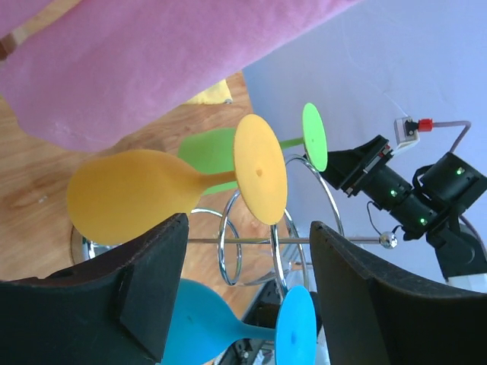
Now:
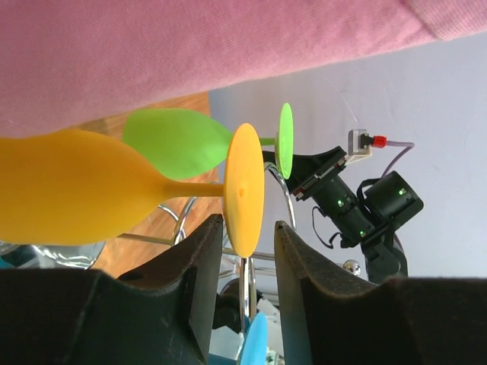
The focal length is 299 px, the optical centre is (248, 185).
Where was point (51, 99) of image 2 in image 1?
[107, 114]
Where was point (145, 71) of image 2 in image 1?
[158, 79]
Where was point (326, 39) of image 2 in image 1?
[268, 24]
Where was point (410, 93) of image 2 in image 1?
[462, 75]
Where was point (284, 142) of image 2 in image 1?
[314, 139]
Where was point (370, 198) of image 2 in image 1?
[427, 184]
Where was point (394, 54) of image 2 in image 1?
[434, 41]
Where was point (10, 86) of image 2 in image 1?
[83, 110]
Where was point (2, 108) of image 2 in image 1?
[81, 127]
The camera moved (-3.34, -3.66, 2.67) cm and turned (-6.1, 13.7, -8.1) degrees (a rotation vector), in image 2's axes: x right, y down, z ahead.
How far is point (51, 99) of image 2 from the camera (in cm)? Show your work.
Same point in image 1: (107, 114)
Lens distortion: small
With the camera's turn undone = (107, 114) rotated by (6.1, -13.7, 8.1) degrees = (16, 36)
Disparity in y = 36 - 99 = -63 px
Pixels from centre = 36 - 185 = -149 px
Depth = (focal length × move down - pixels from centre × move ahead) / disparity = (299 × (-3.66) - (-149) × 2.67) / (-63) = (-1094.34 - (-397.83)) / (-63) = -696.51 / (-63) = 11.1 cm
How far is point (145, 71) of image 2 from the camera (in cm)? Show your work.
Same point in image 1: (158, 79)
Lens distortion: small
With the camera's turn undone = (158, 79) rotated by (6.1, -13.7, 8.1) degrees = (87, 8)
Disparity in y = 8 - 71 = -63 px
Pixels from centre = 8 - 185 = -177 px
Depth = (focal length × move down - pixels from centre × move ahead) / disparity = (299 × (-3.66) - (-177) × 2.67) / (-63) = (-1094.34 - (-472.59)) / (-63) = -621.75 / (-63) = 9.9 cm
